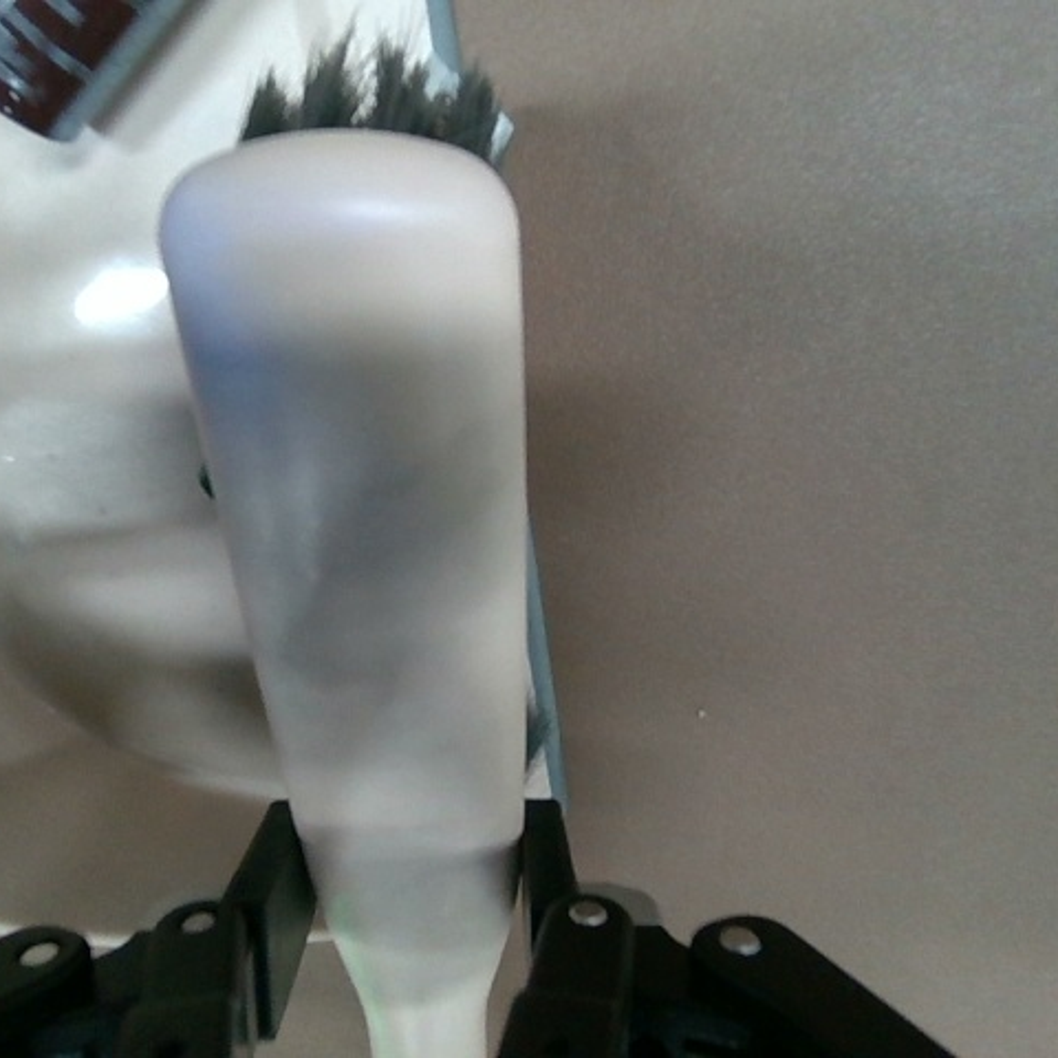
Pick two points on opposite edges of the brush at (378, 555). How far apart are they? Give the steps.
Physical size ~ 4.4 cm
Opposite edges: (236, 580), (525, 530)
Apparent size = sqrt((525 - 236)**2 + (580 - 530)**2) = 293 px
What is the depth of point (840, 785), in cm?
18.6
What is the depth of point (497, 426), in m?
0.12
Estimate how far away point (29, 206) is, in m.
0.18
